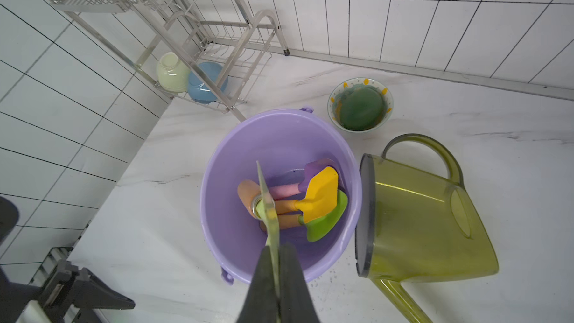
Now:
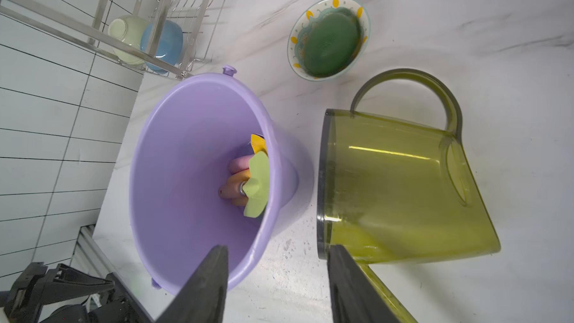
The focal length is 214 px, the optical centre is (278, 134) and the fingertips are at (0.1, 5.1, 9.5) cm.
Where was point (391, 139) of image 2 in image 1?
[412, 182]
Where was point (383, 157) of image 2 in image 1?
[410, 194]
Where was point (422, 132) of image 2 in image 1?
[434, 179]
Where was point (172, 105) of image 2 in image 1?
[253, 128]
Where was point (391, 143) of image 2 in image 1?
[412, 184]
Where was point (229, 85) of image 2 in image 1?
[313, 120]
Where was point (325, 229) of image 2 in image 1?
[370, 249]
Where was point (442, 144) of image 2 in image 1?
[447, 190]
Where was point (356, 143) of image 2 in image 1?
[391, 181]
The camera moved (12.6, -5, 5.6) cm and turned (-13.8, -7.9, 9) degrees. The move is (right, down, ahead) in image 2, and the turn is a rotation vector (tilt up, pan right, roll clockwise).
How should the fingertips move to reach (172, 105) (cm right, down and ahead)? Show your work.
Same point in image 1: (253, 128)
Lens distortion: small
Without the rotation = (253, 128) rotated by (13.8, 7.9, -9) degrees = (277, 77)
Disparity in x = 277 - 172 = 105 px
Pixels from centre = 277 - 278 = -1 px
Depth = (focal length * move right - pixels from centre * move ahead) / disparity = (214 * 12.6 - (-1) * 5.6) / 105 = (2696.4 - (-5.6)) / 105 = 2702 / 105 = 25.7 cm
Right of the camera ≈ -12.8 cm
Down from the camera ≈ -3.3 cm
From the fingertips = (right, down, depth) - fingertips = (-12.8, -3.3, 25.7) - (0.1, 5.1, 9.5) = (-12.9, -8.4, 16.2) cm
Between the fingers? no
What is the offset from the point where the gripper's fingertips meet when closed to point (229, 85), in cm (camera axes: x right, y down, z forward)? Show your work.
Same point in image 1: (313, 120)
Lens distortion: small
Without the rotation = (313, 120) rotated by (13.8, 7.9, -9) degrees = (340, 57)
Disparity in x = 340 - 229 = 111 px
Pixels from centre = 340 - 278 = 62 px
Depth = (focal length * move right - pixels from centre * move ahead) / disparity = (214 * 12.6 - 62 * 5.6) / 111 = (2696.4 - 347.2) / 111 = 2349.2 / 111 = 21.2 cm
Right of the camera ≈ -4.9 cm
Down from the camera ≈ -4.5 cm
From the fingertips = (right, down, depth) - fingertips = (-4.9, -4.5, 21.2) - (0.1, 5.1, 9.5) = (-5.0, -9.6, 11.7) cm
Between the fingers? no
